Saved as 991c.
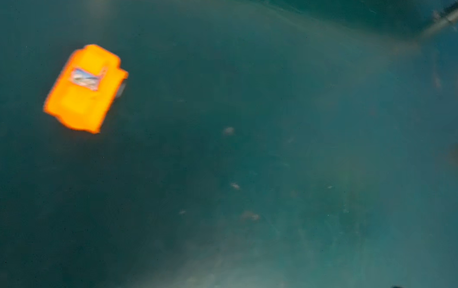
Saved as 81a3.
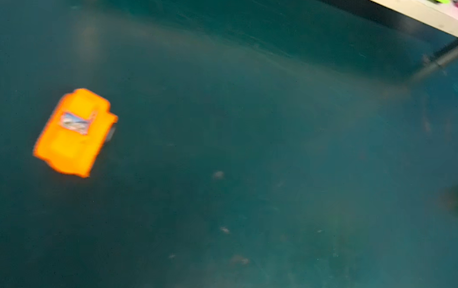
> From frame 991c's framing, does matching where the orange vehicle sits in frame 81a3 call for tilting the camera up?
yes
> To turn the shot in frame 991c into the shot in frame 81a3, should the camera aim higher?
yes
